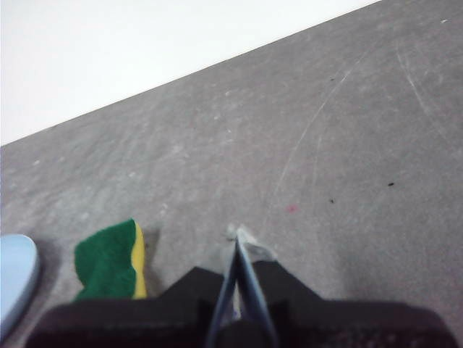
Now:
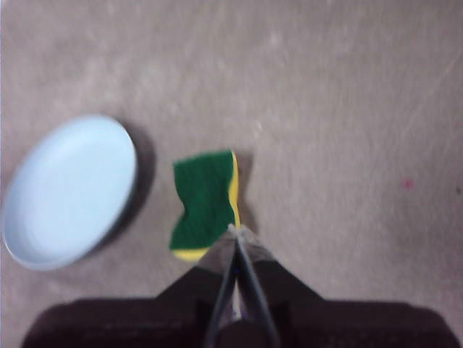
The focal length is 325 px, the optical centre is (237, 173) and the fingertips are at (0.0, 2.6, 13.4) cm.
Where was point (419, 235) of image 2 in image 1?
[311, 243]
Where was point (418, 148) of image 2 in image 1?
[294, 184]
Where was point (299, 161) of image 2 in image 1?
[201, 220]
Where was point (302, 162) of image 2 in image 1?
[203, 220]
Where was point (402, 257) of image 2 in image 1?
[301, 265]
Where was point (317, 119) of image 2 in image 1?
[214, 188]
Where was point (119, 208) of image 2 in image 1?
[13, 303]
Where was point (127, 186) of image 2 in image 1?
[24, 283]
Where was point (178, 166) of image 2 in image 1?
[78, 246]
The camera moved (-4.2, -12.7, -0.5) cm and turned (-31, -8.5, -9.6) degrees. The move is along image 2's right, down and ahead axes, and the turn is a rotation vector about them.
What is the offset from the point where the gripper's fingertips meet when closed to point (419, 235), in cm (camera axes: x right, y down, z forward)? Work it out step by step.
Match in image 1: (311, 243)
Lens distortion: small
Without the rotation = (311, 243) rotated by (31, 8.5, 9.6) degrees = (369, 79)
Disparity in y = 79 - 235 = -156 px
Pixels from centre = 79 - 173 = -94 px
Depth = (focal length × move down - pixels from centre × move ahead) / disparity = (325 × (-12.7) - (-94) × (-0.5)) / (-156) = (-4127.5 - 47) / (-156) = -4174.5 / (-156) = 26.8 cm
Right of the camera = (x - centre x) × depth / focal length = (419 - 237) × 26.8 / 325 = 15.0 cm
Down from the camera = (y - centre y) × depth / focal length = (235 - 173) × 26.8 / 325 = 5.1 cm
From the fingertips = (right, down, depth) - fingertips = (15.0, 5.1, 26.8) - (0.0, 2.6, 13.4) = (15.0, 2.5, 13.4) cm
If I closed now, would that point be between the fingertips? no
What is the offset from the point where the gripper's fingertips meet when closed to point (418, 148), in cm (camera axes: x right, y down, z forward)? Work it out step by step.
Match in image 1: (294, 184)
Lens distortion: small
Without the rotation = (294, 184) rotated by (31, 8.5, 9.6) degrees = (372, 6)
Disparity in y = 6 - 148 = -142 px
Pixels from centre = 6 - 173 = -167 px
Depth = (focal length × move down - pixels from centre × move ahead) / disparity = (325 × (-12.7) - (-167) × (-0.5)) / (-142) = (-4127.5 - 83.5) / (-142) = -4211 / (-142) = 29.7 cm
Right of the camera = (x - centre x) × depth / focal length = (418 - 237) × 29.7 / 325 = 16.5 cm
Down from the camera = (y - centre y) × depth / focal length = (148 - 173) × 29.7 / 325 = -2.3 cm
From the fingertips = (right, down, depth) - fingertips = (16.5, -2.3, 29.7) - (0.0, 2.6, 13.4) = (16.5, -4.9, 16.3) cm
If I closed now, would that point be between the fingertips? no
